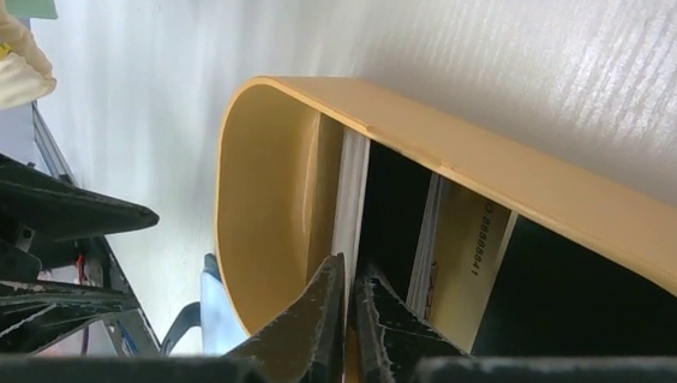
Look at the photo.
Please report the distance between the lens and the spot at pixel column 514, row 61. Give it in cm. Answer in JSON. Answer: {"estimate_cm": 14.4}
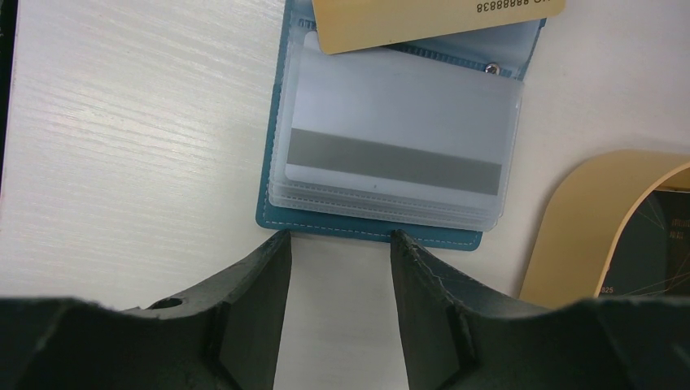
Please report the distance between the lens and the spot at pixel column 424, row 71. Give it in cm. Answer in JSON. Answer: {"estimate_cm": 13.1}
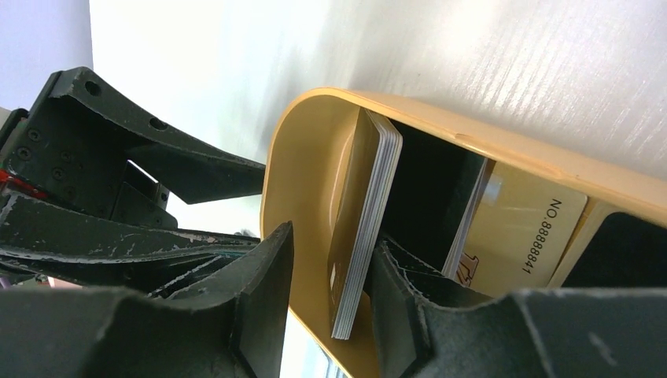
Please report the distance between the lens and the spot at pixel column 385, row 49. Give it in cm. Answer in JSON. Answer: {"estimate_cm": 15.1}
